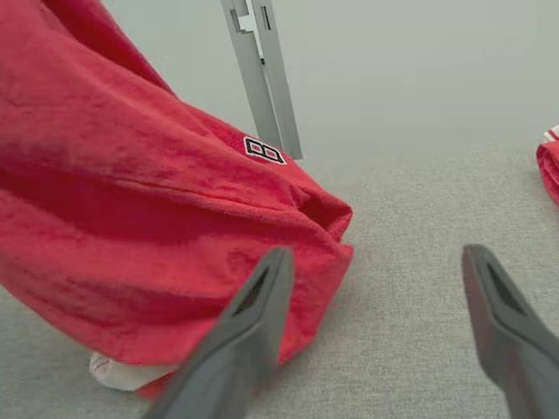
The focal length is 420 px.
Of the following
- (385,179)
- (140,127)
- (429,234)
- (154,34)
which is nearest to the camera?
(140,127)

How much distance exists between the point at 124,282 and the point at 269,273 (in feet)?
0.39

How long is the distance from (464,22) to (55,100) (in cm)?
65.2

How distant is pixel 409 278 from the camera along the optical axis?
10.40 inches

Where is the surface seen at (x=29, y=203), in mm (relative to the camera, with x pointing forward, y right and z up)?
(199, -103, 2)

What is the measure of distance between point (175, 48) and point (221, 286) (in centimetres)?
67.4

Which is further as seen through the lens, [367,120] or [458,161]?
[367,120]

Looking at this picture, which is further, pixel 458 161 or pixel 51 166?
pixel 458 161

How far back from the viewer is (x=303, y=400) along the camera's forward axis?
0.699 ft

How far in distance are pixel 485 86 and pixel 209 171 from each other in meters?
0.65

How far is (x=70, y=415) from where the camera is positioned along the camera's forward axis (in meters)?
0.24

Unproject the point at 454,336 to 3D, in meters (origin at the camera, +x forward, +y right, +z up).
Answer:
(0.219, 0.096, -0.070)

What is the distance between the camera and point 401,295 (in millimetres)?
254

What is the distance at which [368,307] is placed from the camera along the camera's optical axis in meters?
0.25

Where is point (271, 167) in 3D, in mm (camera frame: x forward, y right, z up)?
(230, -3, 22)

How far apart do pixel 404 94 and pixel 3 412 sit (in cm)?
67.1

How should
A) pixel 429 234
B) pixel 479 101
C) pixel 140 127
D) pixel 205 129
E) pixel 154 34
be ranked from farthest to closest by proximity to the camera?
pixel 154 34 → pixel 479 101 → pixel 429 234 → pixel 205 129 → pixel 140 127

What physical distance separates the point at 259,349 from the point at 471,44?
0.72 m

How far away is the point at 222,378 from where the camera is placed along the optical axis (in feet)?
0.24

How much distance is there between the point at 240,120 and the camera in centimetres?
82.1

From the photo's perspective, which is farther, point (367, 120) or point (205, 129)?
point (367, 120)

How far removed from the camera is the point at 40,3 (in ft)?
0.64

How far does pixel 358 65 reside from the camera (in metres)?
0.72
